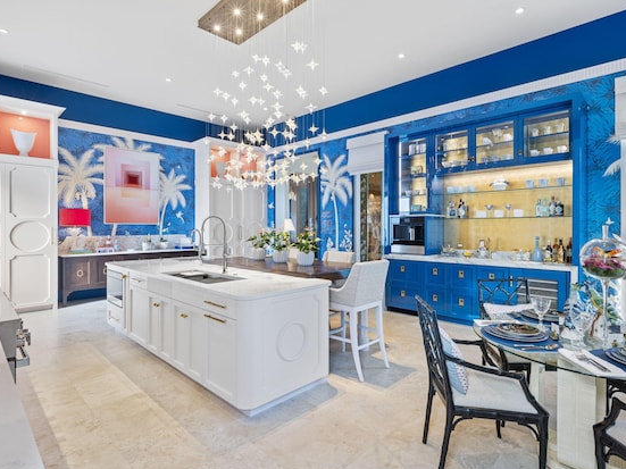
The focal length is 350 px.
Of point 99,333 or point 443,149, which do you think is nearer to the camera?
point 99,333

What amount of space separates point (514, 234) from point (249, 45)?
424cm

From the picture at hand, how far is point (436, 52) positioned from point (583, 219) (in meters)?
2.71

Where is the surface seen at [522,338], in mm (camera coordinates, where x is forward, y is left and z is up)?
(1824, -1093, -546)

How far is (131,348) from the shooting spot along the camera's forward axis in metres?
3.79

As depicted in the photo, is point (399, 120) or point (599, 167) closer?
point (599, 167)

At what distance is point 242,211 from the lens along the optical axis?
774cm

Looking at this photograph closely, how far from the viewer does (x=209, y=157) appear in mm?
7041

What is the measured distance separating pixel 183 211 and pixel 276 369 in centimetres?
560

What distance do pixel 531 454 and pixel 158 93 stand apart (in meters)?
6.75

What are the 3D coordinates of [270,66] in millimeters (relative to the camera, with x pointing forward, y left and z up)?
(5069, 598, 2410)

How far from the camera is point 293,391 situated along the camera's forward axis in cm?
266

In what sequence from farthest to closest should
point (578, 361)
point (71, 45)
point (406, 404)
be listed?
1. point (71, 45)
2. point (406, 404)
3. point (578, 361)

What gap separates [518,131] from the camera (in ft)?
14.2

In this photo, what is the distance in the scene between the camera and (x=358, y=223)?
6.43 metres

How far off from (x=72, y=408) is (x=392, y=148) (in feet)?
16.4

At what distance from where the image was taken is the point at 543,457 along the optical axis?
1.62 metres

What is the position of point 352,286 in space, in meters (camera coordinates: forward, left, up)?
(3.05, -0.35, -0.45)

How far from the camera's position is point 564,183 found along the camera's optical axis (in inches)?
166

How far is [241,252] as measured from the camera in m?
7.82

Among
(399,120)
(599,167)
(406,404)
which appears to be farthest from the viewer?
(399,120)

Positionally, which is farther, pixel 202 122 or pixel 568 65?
pixel 202 122

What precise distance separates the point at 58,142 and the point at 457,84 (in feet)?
20.5
